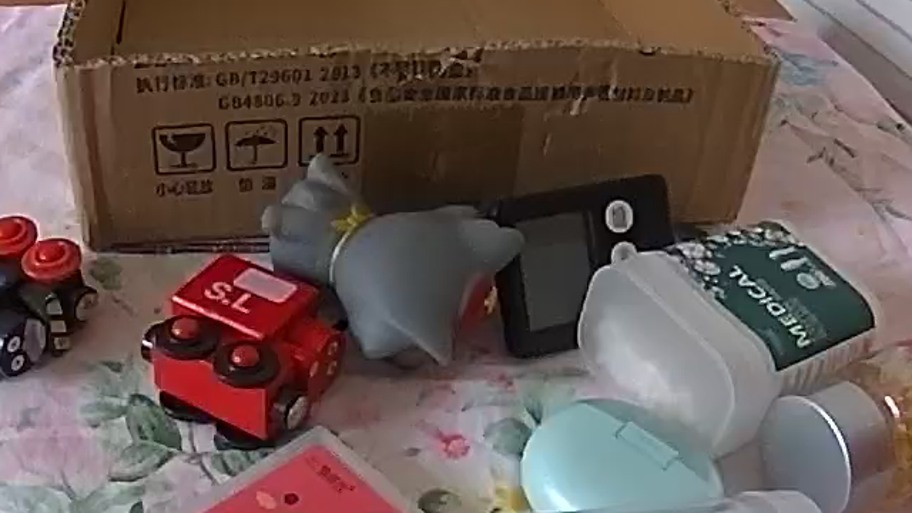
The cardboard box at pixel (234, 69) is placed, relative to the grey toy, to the left in this shot.
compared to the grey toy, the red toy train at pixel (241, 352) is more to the left in this shot.
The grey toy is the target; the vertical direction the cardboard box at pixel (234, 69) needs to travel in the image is down.
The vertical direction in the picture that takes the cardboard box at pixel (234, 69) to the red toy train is down.
